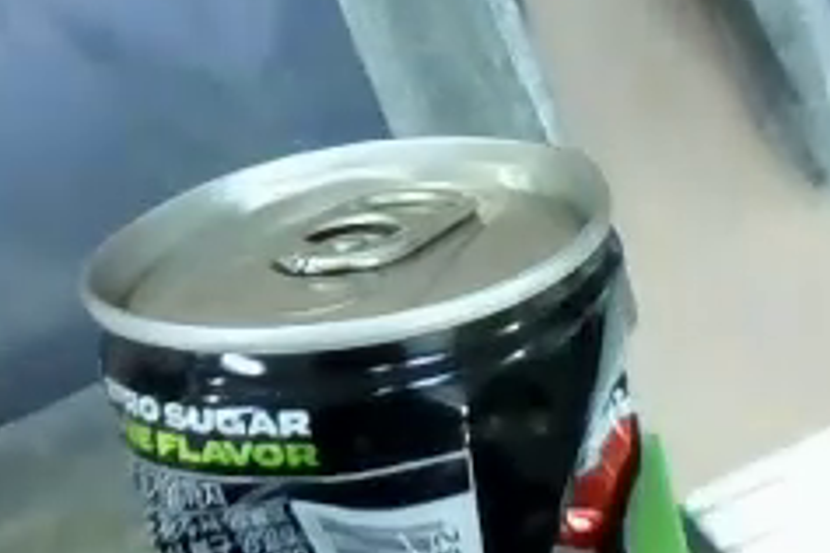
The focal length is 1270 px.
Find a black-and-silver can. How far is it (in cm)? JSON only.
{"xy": [362, 341], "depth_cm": 10.5}
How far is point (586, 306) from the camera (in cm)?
11.5
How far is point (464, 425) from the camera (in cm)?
10.7
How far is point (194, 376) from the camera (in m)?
0.109
